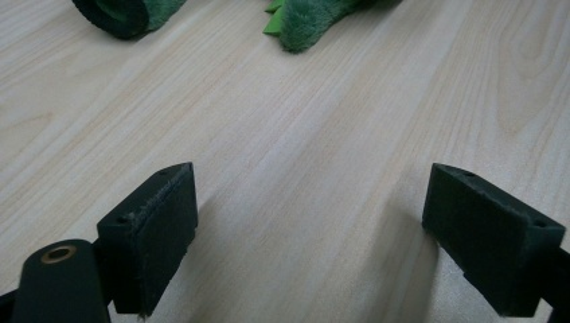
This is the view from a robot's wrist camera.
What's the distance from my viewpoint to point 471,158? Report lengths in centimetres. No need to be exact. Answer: Its depth is about 12cm.
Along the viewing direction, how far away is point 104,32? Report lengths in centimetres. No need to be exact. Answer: Around 15cm.
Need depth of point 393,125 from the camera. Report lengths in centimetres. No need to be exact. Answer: 12cm.
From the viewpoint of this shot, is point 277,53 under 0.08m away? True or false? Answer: false
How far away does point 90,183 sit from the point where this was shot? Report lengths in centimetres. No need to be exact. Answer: 11cm or so.
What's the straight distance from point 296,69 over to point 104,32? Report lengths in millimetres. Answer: Roughly 102mm in a straight line.
